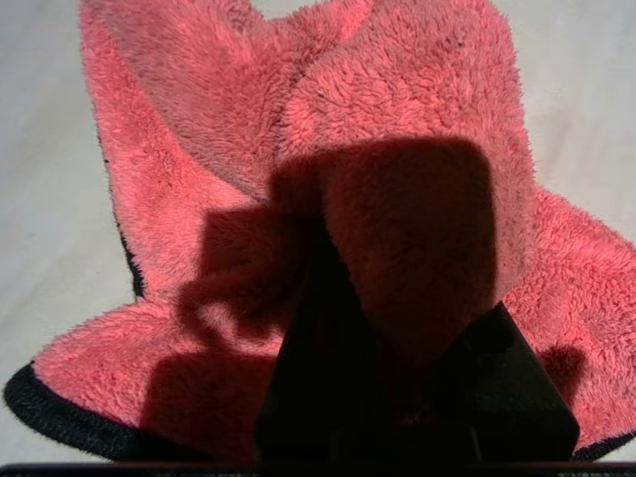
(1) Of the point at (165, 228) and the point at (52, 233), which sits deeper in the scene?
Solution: Probably the point at (52, 233).
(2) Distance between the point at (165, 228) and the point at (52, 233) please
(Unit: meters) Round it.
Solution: Approximately 0.07 m.
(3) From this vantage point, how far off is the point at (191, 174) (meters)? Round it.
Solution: 0.12 m or so.
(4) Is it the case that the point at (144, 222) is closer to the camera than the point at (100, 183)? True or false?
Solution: True.
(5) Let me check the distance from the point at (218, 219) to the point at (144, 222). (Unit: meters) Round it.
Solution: About 0.02 m apart.
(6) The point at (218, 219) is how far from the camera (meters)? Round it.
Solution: 0.12 m.
